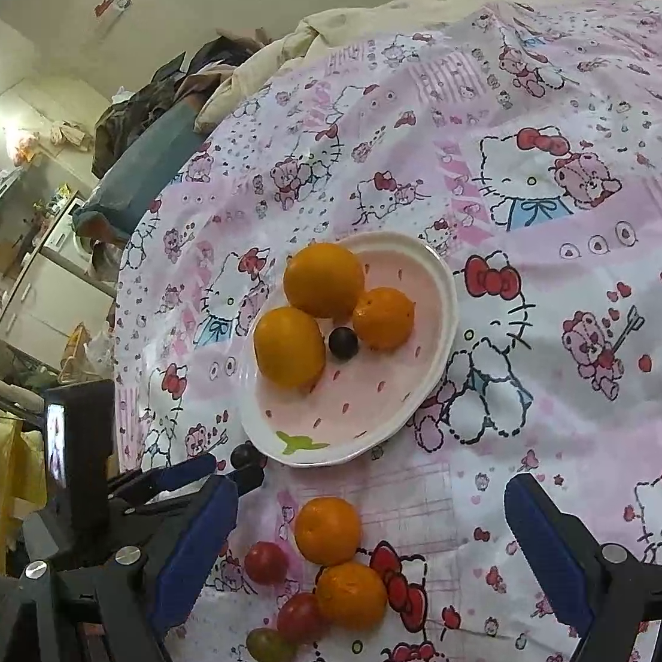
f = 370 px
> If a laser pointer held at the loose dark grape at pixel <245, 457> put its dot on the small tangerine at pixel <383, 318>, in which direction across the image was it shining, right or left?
right
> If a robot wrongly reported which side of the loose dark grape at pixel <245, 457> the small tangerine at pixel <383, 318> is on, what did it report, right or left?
left
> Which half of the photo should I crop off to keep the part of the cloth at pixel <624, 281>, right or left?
left
